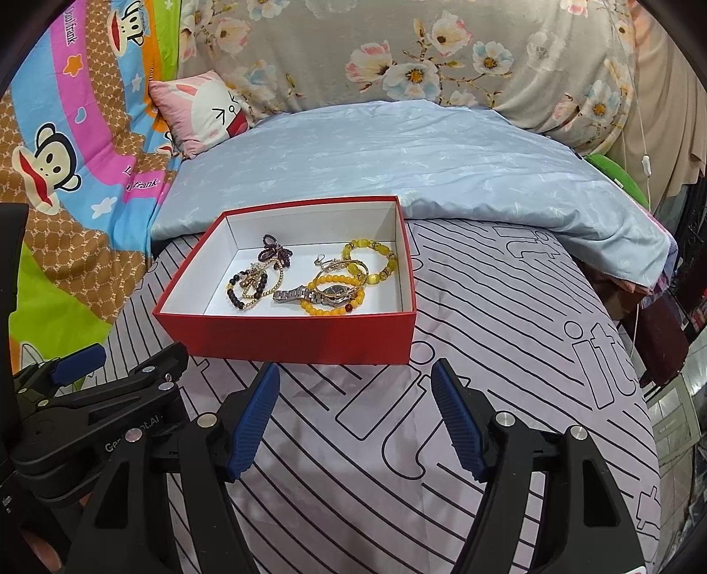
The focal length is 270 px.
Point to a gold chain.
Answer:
[248,284]

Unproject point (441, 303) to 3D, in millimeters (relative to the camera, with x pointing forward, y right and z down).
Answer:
(267, 87, 7)

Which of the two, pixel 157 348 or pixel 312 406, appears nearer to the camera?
pixel 312 406

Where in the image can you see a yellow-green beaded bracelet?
(376, 256)

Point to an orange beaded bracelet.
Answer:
[327,307]

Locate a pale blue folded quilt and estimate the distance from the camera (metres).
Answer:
[398,155], 0.495 metres

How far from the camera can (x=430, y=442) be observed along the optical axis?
17.8 centimetres

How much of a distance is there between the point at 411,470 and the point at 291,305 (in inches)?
7.71

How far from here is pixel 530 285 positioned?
273 millimetres

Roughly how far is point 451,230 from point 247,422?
13.78 inches

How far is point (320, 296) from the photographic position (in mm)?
282

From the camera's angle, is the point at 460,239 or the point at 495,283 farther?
the point at 460,239

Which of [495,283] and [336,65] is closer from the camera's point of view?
[495,283]

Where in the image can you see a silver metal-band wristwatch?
[309, 295]

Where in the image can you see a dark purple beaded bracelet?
(274, 254)

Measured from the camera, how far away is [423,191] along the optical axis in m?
0.37

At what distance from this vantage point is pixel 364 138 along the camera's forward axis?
1.986 ft

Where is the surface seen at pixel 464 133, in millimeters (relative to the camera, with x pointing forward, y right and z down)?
(657, 324, -485)

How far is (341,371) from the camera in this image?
0.23 m

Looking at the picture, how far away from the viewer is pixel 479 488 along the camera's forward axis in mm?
146

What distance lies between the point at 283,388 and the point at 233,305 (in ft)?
0.41

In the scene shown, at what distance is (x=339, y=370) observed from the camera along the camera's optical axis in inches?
8.89

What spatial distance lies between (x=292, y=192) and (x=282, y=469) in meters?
0.37
